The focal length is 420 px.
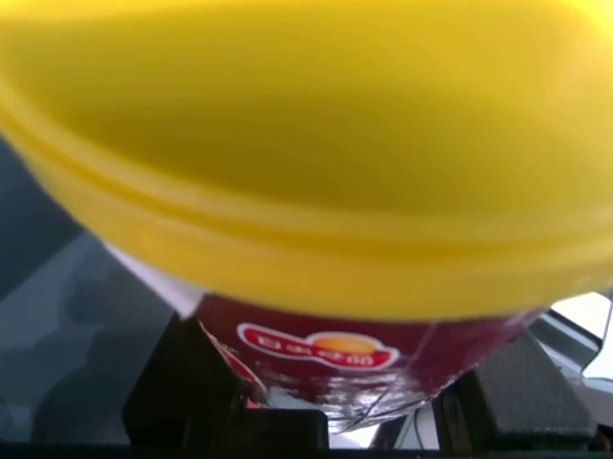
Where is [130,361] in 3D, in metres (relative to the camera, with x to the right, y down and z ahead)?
(-0.095, 0.072, 0.226)

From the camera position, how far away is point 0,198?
25.7cm

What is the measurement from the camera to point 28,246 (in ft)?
0.805

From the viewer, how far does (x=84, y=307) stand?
0.235m

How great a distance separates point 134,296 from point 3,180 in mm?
118

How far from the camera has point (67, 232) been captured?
255mm

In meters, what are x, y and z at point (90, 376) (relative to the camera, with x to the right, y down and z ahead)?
(-0.114, 0.078, 0.218)

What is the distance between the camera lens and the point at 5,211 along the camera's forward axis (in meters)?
0.254

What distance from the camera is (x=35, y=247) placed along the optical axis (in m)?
0.246

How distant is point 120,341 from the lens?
0.231 meters

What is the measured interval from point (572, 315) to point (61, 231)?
1.358 ft

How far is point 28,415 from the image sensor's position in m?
0.203

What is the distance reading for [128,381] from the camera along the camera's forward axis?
220 millimetres

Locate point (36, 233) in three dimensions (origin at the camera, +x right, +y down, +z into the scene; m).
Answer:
(-0.163, 0.003, 0.250)

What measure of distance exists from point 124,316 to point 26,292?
0.184ft
